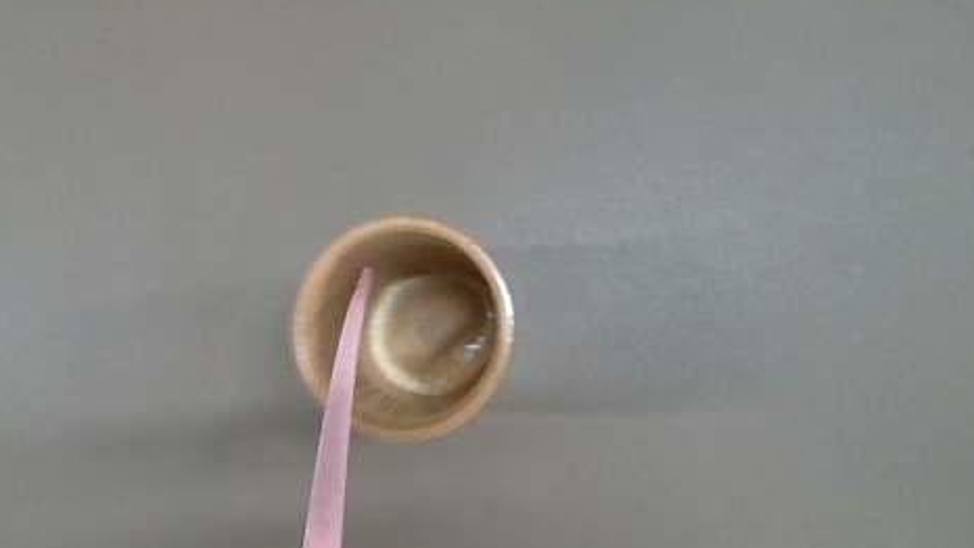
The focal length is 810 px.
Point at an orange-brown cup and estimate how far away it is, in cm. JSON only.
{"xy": [435, 348], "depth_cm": 41.1}
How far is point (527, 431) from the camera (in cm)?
41.0
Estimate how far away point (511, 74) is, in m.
0.414
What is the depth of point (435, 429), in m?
0.292
